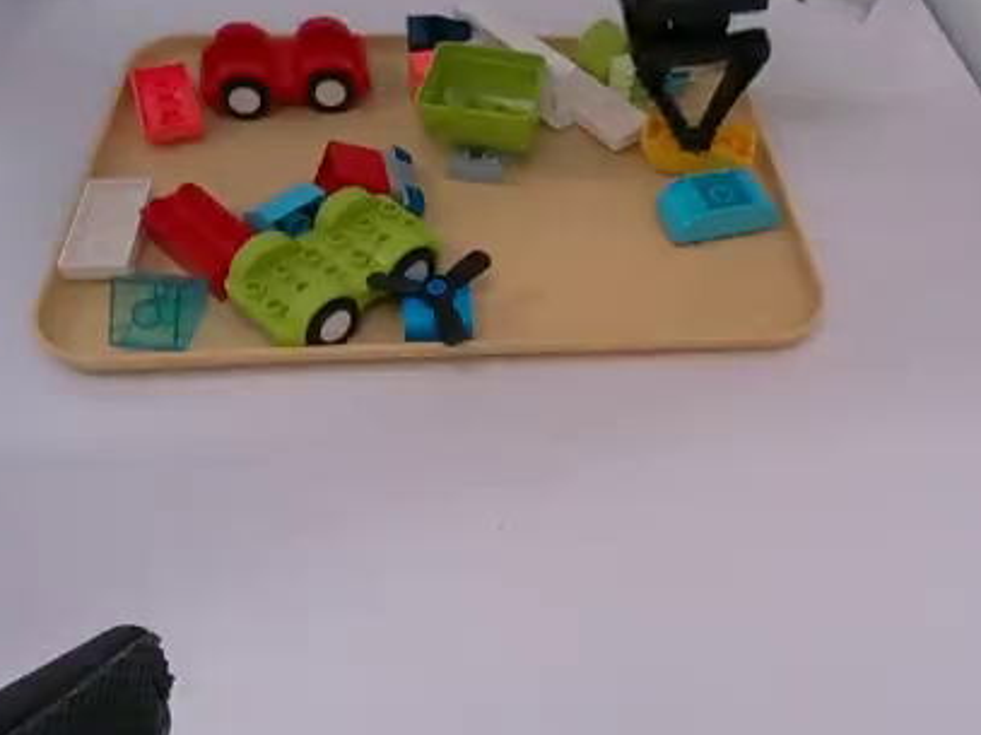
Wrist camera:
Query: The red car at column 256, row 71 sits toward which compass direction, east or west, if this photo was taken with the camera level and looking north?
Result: west
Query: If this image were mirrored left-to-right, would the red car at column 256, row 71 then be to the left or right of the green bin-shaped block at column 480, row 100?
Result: right
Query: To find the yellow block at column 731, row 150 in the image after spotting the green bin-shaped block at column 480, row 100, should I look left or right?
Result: right
